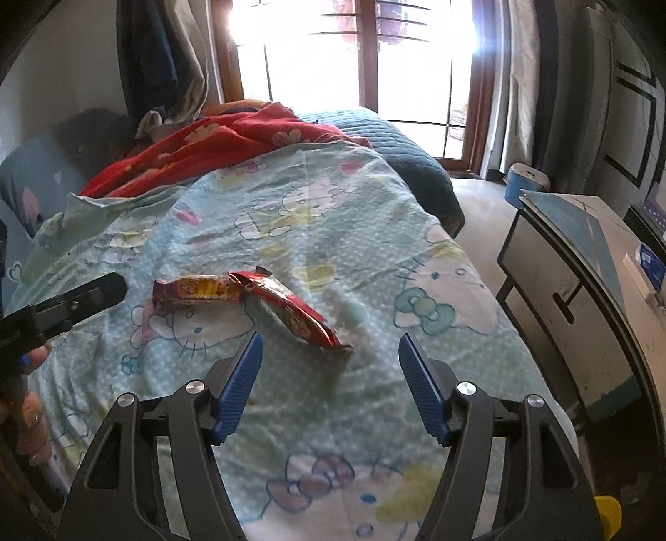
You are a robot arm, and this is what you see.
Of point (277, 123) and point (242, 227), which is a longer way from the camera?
point (277, 123)
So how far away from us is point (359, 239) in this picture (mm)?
227
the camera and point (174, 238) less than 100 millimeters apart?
Nope.
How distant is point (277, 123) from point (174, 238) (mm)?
286
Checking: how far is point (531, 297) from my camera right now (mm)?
608
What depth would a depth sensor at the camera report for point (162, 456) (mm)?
97
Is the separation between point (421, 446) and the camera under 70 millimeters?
Nope.
